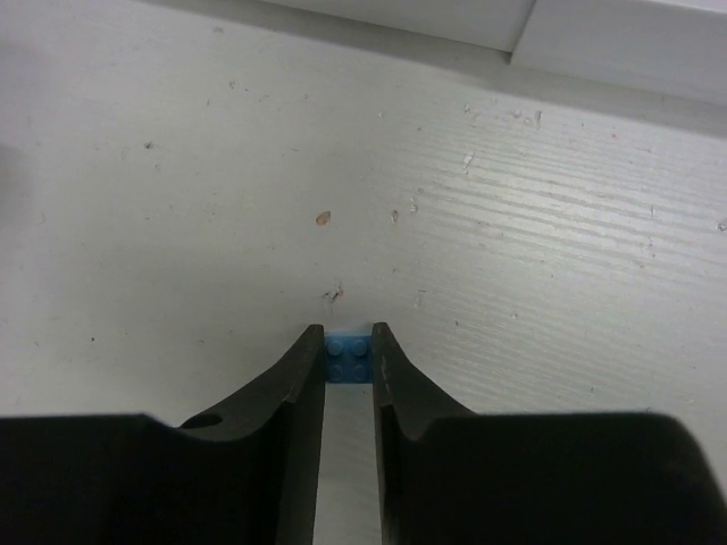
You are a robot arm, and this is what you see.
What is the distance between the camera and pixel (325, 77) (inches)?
6.0 in
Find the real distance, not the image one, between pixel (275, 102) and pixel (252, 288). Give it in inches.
2.6 in
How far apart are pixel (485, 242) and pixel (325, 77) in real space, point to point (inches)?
3.1 in
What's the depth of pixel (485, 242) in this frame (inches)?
5.8 in
